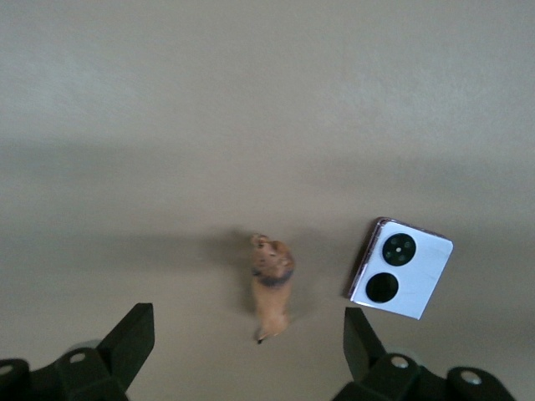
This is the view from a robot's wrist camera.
the lion statue left/right of gripper: Right.
remaining stroke from fingertips to the lavender phone: 131 millimetres.
side offset from the gripper to the lavender phone: Right 131 millimetres.
